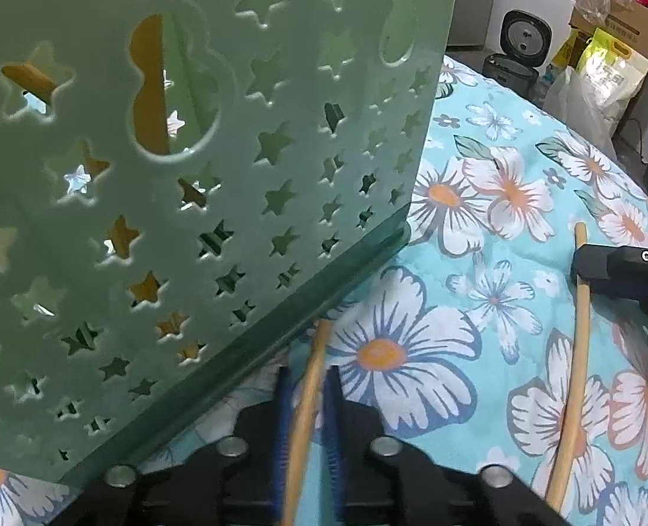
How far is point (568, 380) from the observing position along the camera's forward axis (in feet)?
0.38

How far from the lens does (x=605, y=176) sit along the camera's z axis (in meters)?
0.20

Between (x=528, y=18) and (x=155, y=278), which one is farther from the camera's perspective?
(x=528, y=18)

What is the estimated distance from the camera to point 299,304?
0.12 metres

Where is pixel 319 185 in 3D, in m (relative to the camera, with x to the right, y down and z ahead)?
(-0.001, -0.020, 0.093)

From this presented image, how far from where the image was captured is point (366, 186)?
11.1 centimetres

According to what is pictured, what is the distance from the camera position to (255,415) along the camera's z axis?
9.4 centimetres

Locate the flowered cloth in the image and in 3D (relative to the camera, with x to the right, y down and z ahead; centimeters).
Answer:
(494, 327), at (6.8, 2.5, 13.1)

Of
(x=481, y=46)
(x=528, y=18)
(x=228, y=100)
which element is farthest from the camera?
(x=481, y=46)

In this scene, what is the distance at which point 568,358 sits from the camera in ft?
0.40

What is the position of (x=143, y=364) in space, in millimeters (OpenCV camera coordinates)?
(-46, 25, 82)

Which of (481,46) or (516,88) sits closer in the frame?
(516,88)

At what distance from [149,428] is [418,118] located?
0.13 meters

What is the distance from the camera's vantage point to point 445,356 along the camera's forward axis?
0.403 ft

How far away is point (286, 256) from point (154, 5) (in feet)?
0.25

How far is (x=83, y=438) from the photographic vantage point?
77 millimetres

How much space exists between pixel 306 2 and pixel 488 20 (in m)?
2.38

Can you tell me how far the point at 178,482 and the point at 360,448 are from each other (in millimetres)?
45
